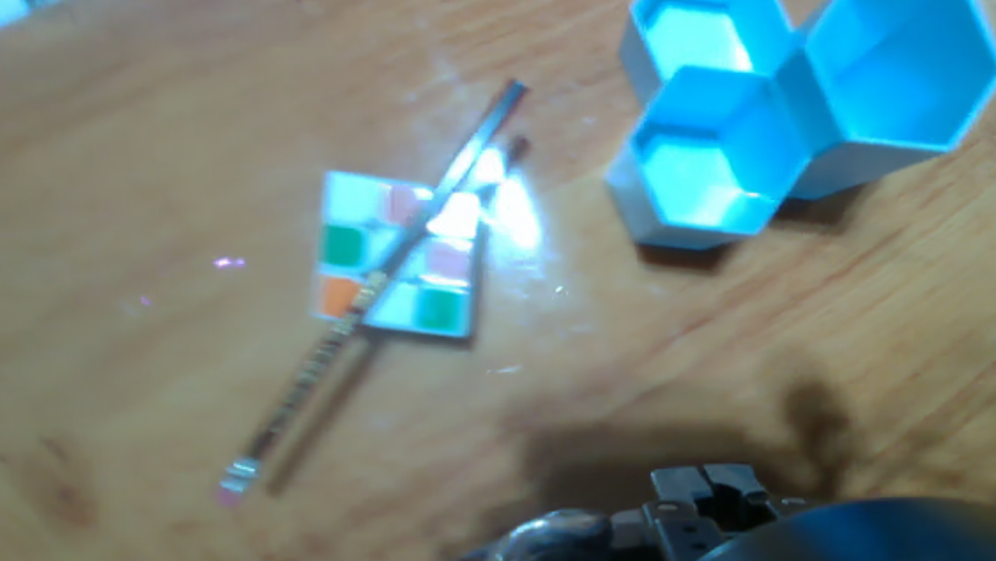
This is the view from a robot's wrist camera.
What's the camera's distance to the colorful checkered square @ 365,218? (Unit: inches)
11.6 inches
